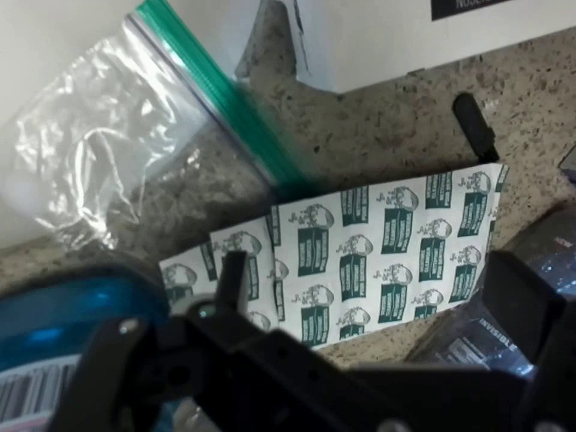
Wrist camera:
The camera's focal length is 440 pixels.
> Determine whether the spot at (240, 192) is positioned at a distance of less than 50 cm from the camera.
yes
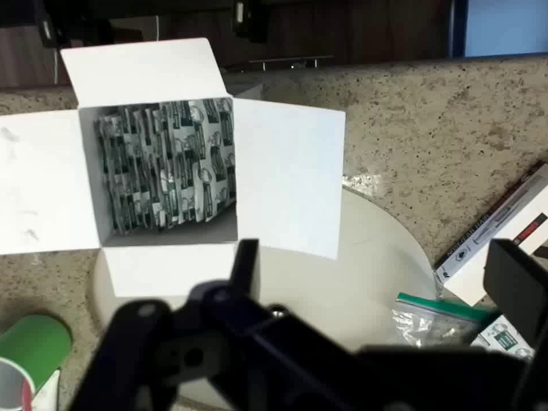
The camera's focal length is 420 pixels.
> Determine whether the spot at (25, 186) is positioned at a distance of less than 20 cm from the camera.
no
